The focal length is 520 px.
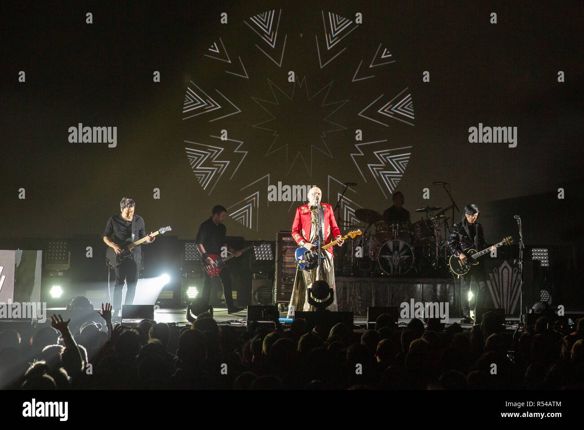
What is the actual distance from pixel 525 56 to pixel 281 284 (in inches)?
253

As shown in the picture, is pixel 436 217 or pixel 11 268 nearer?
pixel 11 268

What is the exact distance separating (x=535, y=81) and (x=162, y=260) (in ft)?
25.8

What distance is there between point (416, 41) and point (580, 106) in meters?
3.45

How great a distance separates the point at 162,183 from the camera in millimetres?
10055

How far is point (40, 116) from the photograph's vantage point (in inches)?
394

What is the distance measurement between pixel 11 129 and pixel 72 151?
1.23 metres

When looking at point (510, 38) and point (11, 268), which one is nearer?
point (11, 268)

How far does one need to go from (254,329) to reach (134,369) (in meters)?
1.61

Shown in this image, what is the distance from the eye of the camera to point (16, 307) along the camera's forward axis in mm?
6562

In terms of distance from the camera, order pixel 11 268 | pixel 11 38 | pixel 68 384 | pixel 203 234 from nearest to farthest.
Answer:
pixel 68 384
pixel 11 268
pixel 203 234
pixel 11 38

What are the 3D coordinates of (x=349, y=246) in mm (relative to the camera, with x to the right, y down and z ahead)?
(1015, 561, 9219)

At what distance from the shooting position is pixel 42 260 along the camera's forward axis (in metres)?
7.75

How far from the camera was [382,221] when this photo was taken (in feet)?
30.4

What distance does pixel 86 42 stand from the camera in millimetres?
9945

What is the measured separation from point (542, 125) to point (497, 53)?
1672 mm

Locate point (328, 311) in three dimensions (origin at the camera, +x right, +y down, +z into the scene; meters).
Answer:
(0.33, 0.86, 4.64)

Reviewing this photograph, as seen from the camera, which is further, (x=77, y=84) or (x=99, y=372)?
(x=77, y=84)

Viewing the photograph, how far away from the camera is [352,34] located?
32.8 ft

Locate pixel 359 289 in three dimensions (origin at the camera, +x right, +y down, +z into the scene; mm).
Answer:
(1088, 1204, 8422)

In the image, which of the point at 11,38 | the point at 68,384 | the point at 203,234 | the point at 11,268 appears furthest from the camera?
the point at 11,38

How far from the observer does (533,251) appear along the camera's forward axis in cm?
952

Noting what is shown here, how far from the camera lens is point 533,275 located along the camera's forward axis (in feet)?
28.9
